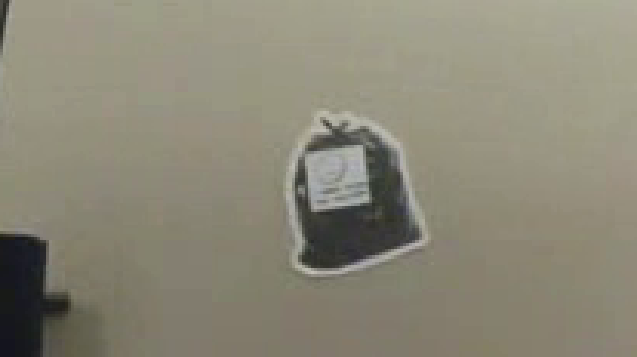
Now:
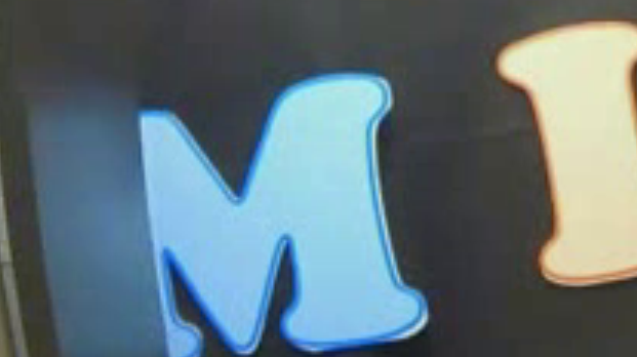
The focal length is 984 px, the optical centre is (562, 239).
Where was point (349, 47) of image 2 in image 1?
out of view
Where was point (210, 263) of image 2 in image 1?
out of view
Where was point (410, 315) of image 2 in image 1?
out of view
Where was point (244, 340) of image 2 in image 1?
out of view
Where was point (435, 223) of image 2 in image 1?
out of view
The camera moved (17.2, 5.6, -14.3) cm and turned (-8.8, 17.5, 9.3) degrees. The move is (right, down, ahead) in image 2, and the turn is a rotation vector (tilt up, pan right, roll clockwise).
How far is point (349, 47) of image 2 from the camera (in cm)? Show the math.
In image 1: out of view, so can't triangulate
Depth by eye ~ 101.1 cm
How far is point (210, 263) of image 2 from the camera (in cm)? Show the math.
In image 1: out of view, so can't triangulate
Depth by eye ~ 93.9 cm
